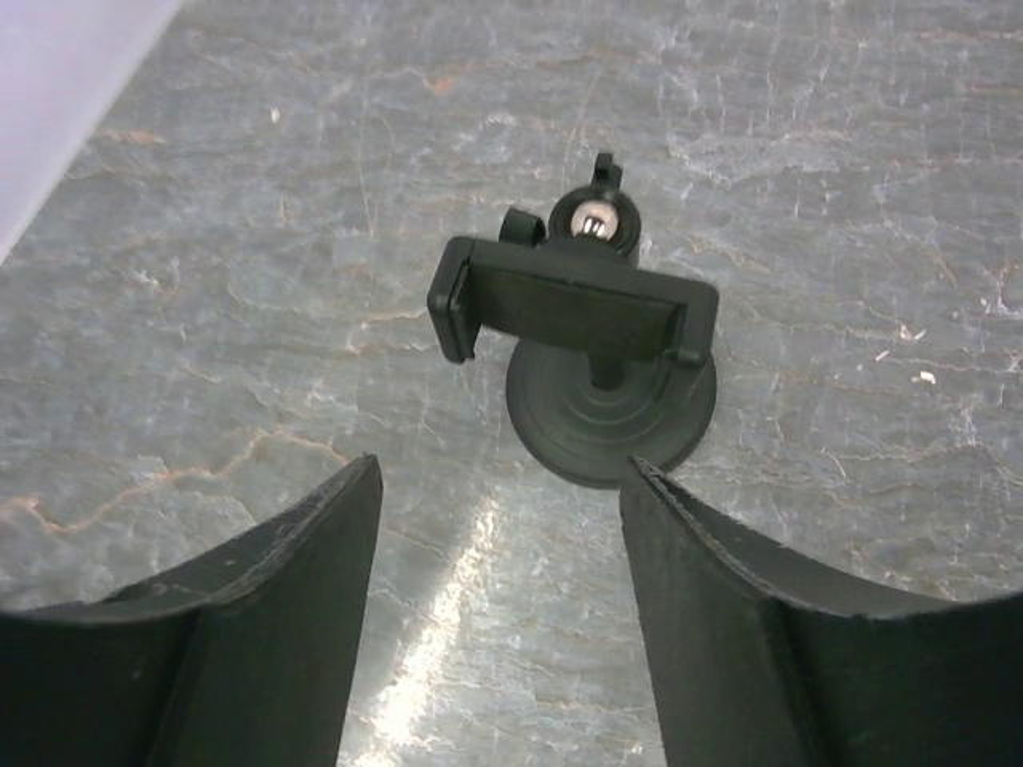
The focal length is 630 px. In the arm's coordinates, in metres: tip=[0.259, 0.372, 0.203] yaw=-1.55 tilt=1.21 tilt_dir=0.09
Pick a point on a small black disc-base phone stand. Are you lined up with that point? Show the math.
Small black disc-base phone stand: at (613, 379)
Spot straight below the gripper: (577, 543)
Offset right in the image ≈ 0.025 m
Offset up in the image ≈ 0.077 m
Image right, in the arm's axes = (cos(yaw), sin(yaw)) = (cos(-1.55), sin(-1.55)) = (0.021, -1.000)
Image up, in the arm's axes = (-sin(yaw), cos(yaw)) = (1.000, 0.021)
Move = offset right × image right + offset up × image up = 0.025 × (0.021, -1.000) + 0.077 × (1.000, 0.021) = (0.078, -0.023) m
Goal = tip + move = (0.259, 0.372) + (0.078, -0.023) = (0.337, 0.349) m
Length of the move = √(0.078² + (-0.023)²) = 0.081 m
Lined up (within 0.02 m)? 0.081 ≥ 0.02, so no
